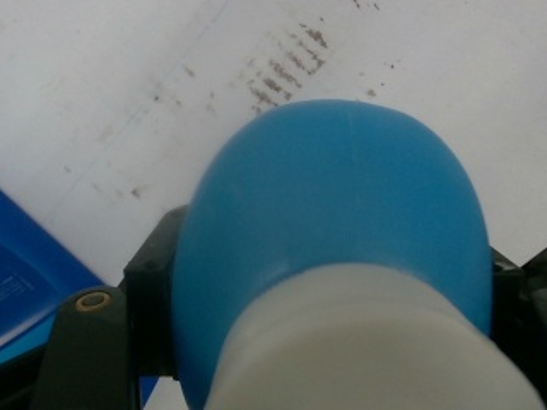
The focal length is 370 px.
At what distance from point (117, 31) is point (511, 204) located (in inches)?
12.73

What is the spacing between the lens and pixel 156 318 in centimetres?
7.8

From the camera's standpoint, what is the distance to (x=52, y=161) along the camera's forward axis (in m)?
0.29

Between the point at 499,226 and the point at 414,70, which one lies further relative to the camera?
the point at 499,226

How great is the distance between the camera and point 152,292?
0.254 ft

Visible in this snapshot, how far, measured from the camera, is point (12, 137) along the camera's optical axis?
0.940 ft

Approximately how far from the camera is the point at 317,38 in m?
0.26

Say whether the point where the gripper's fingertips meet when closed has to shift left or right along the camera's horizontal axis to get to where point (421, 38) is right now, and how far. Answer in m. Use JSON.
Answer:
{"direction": "right", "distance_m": 0.096}

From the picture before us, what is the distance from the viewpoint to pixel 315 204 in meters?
0.07

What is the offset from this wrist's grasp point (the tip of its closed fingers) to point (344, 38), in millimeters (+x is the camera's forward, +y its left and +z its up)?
(148, -43, 125)

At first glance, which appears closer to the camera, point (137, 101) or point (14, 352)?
point (14, 352)

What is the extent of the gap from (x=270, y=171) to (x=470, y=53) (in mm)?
252

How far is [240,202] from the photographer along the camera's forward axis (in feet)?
0.25

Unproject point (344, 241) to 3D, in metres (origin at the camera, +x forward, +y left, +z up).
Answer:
(0.069, -0.013, -0.007)

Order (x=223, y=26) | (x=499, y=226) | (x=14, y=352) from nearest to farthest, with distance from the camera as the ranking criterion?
(x=14, y=352) → (x=223, y=26) → (x=499, y=226)

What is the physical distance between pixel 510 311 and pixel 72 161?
30.2cm

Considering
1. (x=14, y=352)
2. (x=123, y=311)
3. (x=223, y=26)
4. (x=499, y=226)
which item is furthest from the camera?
(x=499, y=226)

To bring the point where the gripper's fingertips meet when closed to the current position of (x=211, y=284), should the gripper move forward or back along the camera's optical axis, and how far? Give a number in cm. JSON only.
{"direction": "back", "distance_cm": 4.0}

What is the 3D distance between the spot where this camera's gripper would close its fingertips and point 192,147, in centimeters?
19.1

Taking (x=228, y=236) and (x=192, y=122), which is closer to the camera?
(x=228, y=236)

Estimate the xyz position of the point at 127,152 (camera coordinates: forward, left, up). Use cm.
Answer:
(28.7, 11.4, 4.1)

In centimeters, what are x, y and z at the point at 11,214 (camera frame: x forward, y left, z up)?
(28.6, 20.7, -0.7)

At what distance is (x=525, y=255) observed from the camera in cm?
29.8

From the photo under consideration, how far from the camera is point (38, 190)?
296 millimetres

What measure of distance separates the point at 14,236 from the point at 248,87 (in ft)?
0.68

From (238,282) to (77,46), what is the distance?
27.5 cm

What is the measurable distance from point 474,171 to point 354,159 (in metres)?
0.24
